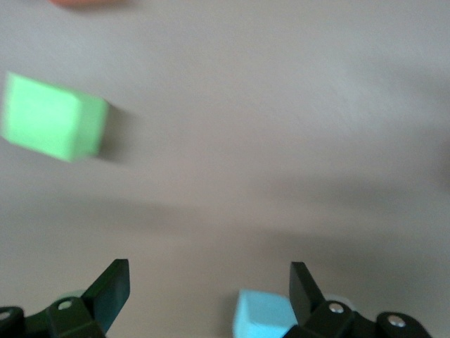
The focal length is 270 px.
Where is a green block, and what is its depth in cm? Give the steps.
Location: (55, 121)
Opposite edges: (42, 152), (60, 87)
Size in pixels = sqrt((60 - 42)^2 + (152 - 87)^2) = 67 px
Actual size: about 6.1 cm
Distance from the camera = focal length * actual size / size in pixels = 270 * 6.1 / 67 = 24.6 cm
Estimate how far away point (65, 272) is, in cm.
33.6
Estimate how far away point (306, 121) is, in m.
0.307
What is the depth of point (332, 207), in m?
0.325
